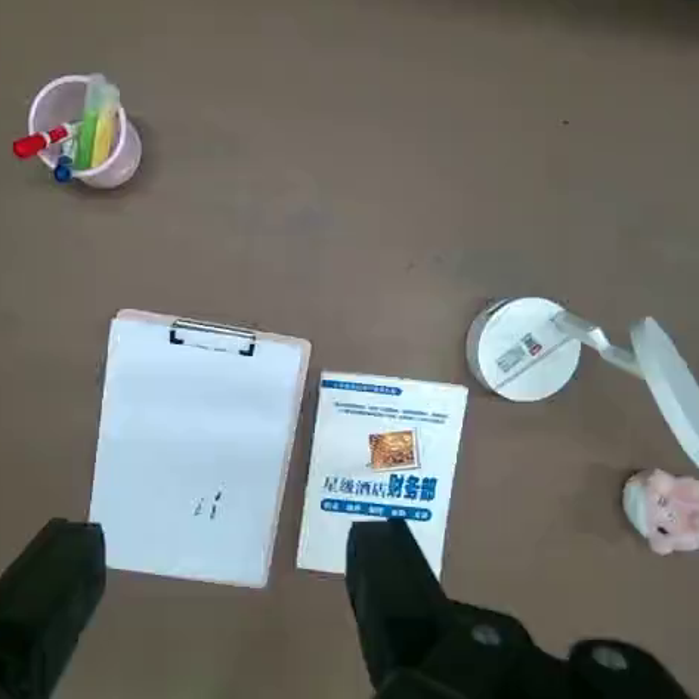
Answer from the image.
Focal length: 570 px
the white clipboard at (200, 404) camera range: 655 mm.
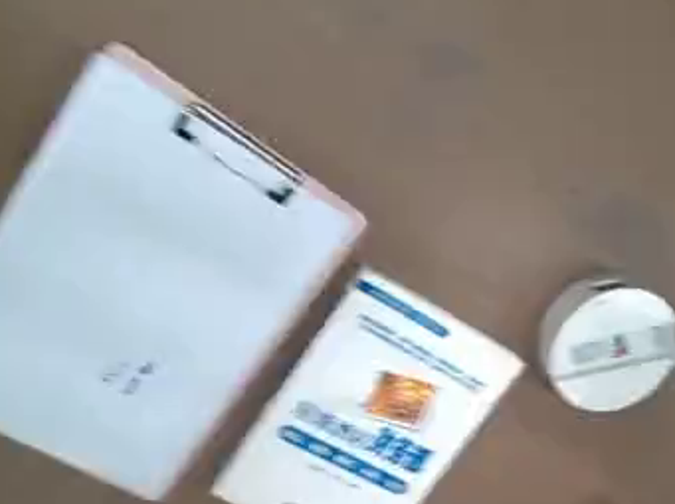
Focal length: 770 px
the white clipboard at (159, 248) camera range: 569 mm.
